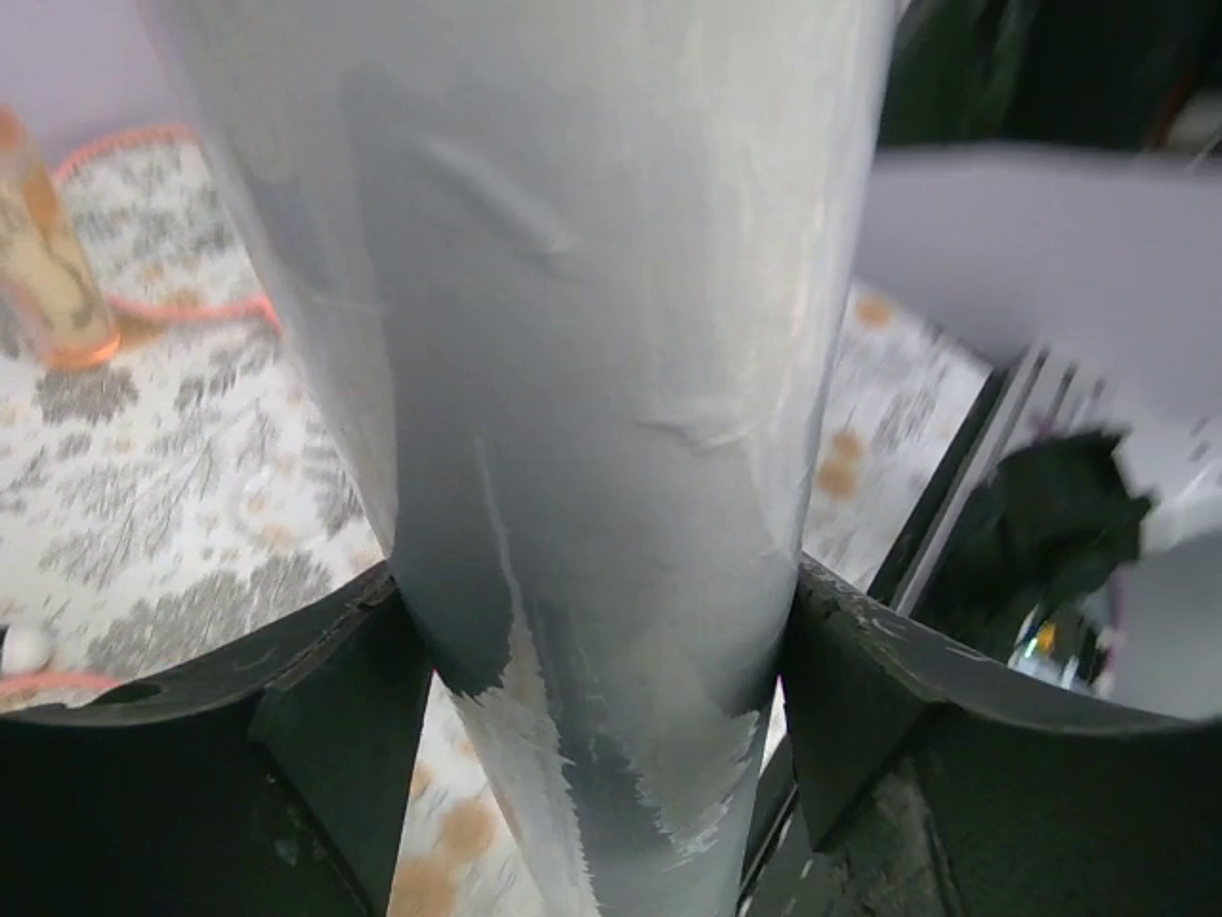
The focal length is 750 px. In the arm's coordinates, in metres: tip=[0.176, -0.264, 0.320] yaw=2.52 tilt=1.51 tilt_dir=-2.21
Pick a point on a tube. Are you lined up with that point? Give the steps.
Tube: at (548, 230)
Spot straight below the gripper: (485, 846)
Offset right in the picture: about -0.024 m (measured parallel to the ground, though from here the point appears right of the landing spot)
Offset up in the picture: about -0.025 m (measured parallel to the ground, though from here the point appears above the landing spot)
Picture right, in the arm's axes = (cos(yaw), sin(yaw)) = (cos(2.52), sin(2.52)) = (-0.813, 0.582)
Picture up, in the arm's axes = (-sin(yaw), cos(yaw)) = (-0.582, -0.813)
Move = offset right * picture right + offset up * picture up = -0.024 * (-0.813, 0.582) + (-0.025) * (-0.582, -0.813) = (0.034, 0.006) m
Goal = tip + move = (0.176, -0.264) + (0.034, 0.006) = (0.210, -0.258) m
Distance to move = sqrt(0.034^2 + 0.006^2) = 0.035 m
Lined up (within 0.02 m)? 0.035 >= 0.02, so no
